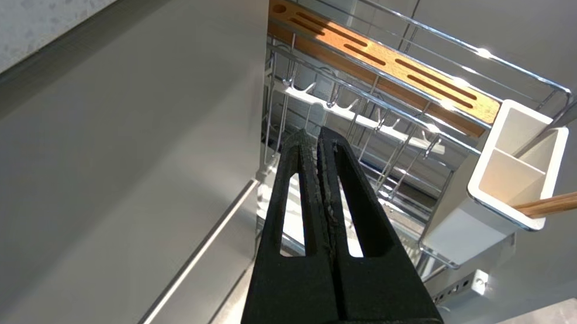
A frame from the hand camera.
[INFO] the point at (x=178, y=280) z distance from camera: 0.439 m
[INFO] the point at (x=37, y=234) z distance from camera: 0.197 m
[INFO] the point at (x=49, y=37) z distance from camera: 0.131 m
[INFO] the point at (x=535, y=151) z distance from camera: 0.437 m
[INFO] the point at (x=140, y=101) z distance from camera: 0.218 m
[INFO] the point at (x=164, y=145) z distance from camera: 0.267 m
